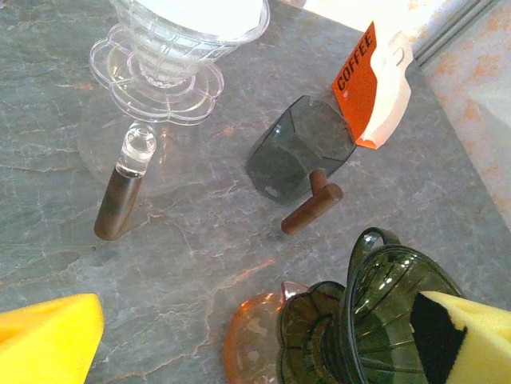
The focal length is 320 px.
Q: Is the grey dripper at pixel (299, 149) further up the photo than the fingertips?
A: yes
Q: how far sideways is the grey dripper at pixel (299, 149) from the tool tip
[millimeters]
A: 42 to the right
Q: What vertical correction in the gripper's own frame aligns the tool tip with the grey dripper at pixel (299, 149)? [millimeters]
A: 24 down
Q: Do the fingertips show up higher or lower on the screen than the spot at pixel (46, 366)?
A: higher
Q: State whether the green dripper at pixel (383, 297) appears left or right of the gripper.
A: right
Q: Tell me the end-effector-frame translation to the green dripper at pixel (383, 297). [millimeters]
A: 85 to the right, 80 down and 88 forward
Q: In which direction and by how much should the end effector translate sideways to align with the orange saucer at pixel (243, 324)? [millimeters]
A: 11 to the left
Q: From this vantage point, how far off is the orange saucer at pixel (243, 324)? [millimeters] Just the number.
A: 285
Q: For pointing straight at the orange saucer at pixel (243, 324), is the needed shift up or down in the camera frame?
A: down
